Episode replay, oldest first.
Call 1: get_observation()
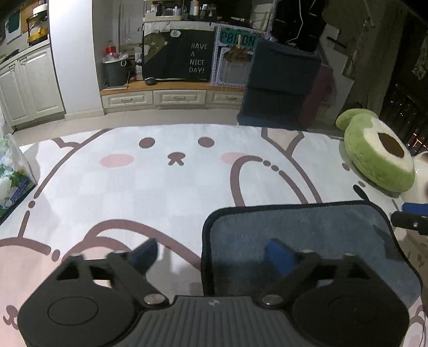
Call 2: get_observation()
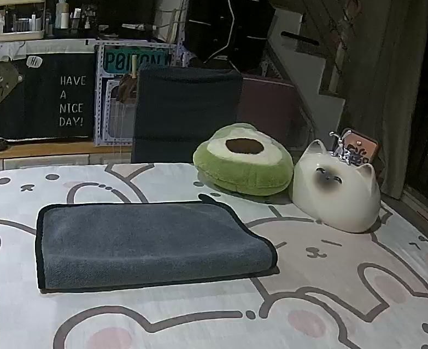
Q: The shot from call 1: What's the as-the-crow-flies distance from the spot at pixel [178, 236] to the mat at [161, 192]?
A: approximately 6.0 cm
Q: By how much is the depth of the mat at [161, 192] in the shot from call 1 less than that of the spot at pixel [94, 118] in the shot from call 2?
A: 199.7 cm
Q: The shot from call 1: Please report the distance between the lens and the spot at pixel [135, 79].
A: approximately 156.3 cm
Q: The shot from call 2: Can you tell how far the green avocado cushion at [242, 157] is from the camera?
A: approximately 69.6 cm
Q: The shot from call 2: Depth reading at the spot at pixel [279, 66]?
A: approximately 240.3 cm
